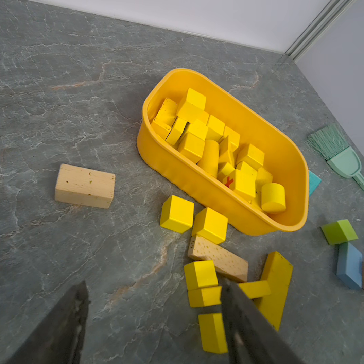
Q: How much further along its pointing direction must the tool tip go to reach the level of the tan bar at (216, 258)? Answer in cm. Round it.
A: 14
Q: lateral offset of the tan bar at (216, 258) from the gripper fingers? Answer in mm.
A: 81 right
